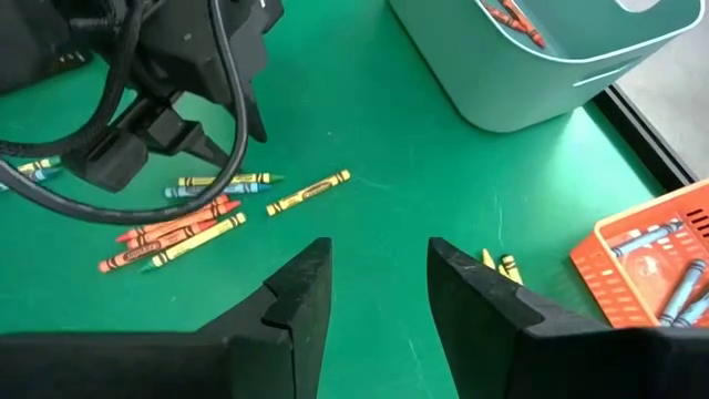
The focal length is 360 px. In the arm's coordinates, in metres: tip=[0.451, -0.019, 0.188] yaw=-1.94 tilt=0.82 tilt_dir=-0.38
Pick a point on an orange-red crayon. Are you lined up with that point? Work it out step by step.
Orange-red crayon: at (188, 232)
Spot straight below the gripper: (360, 328)
Error right in the picture ≈ -0.140 m
Error up in the picture ≈ 0.070 m
Picture right, in the arm's axes = (cos(yaw), sin(yaw)) = (cos(-1.94), sin(-1.94)) = (-0.361, -0.933)
Picture up, in the arm's axes = (-sin(yaw), cos(yaw)) = (0.933, -0.361)
Move = error right × picture right + error up × picture up = -0.140 × (-0.361, -0.933) + 0.070 × (0.933, -0.361) = (0.116, 0.105) m
Target = tip + move = (0.451, -0.019) + (0.116, 0.105) = (0.567, 0.086) m
Distance to move = √(0.116² + 0.105²) = 0.156 m
Lined up (within 0.02 m)? 0.156 ≥ 0.02, so no
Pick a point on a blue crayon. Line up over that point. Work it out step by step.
Blue crayon: at (695, 270)
Spot straight below the gripper: (360, 328)
Error right in the picture ≈ 0.288 m
Error up in the picture ≈ 0.048 m
Picture right, in the arm's axes = (cos(yaw), sin(yaw)) = (cos(-1.94), sin(-1.94)) = (-0.361, -0.933)
Picture up, in the arm's axes = (-sin(yaw), cos(yaw)) = (0.933, -0.361)
Move = error right × picture right + error up × picture up = 0.288 × (-0.361, -0.933) + 0.048 × (0.933, -0.361) = (-0.059, -0.286) m
Target = tip + move = (0.451, -0.019) + (-0.059, -0.286) = (0.392, -0.305) m
Distance to move = √((-0.059)² + (-0.286)²) = 0.292 m
Lined up already (within 0.02 m)? 0.292 ≥ 0.02, so no
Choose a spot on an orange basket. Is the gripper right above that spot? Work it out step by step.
Orange basket: at (624, 282)
Spot straight below the gripper: (360, 328)
Error right in the picture ≈ 0.185 m
Error up in the picture ≈ 0.027 m
Picture right, in the arm's axes = (cos(yaw), sin(yaw)) = (cos(-1.94), sin(-1.94)) = (-0.361, -0.933)
Picture up, in the arm's axes = (-sin(yaw), cos(yaw)) = (0.933, -0.361)
Move = error right × picture right + error up × picture up = 0.185 × (-0.361, -0.933) + 0.027 × (0.933, -0.361) = (-0.042, -0.182) m
Target = tip + move = (0.451, -0.019) + (-0.042, -0.182) = (0.409, -0.201) m
Distance to move = √((-0.042)² + (-0.182)²) = 0.187 m
Lined up (within 0.02 m)? 0.187 ≥ 0.02, so no
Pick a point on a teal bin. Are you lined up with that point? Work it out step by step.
Teal bin: at (515, 83)
Spot straight below the gripper: (360, 328)
Error right in the picture ≈ 0.117 m
Error up in the picture ≈ 0.170 m
Picture right, in the arm's axes = (cos(yaw), sin(yaw)) = (cos(-1.94), sin(-1.94)) = (-0.361, -0.933)
Picture up, in the arm's axes = (-sin(yaw), cos(yaw)) = (0.933, -0.361)
Move = error right × picture right + error up × picture up = 0.117 × (-0.361, -0.933) + 0.170 × (0.933, -0.361) = (0.116, -0.171) m
Target = tip + move = (0.451, -0.019) + (0.116, -0.171) = (0.567, -0.190) m
Distance to move = √(0.116² + (-0.171)²) = 0.207 m
Lined up (within 0.02 m)? 0.207 ≥ 0.02, so no
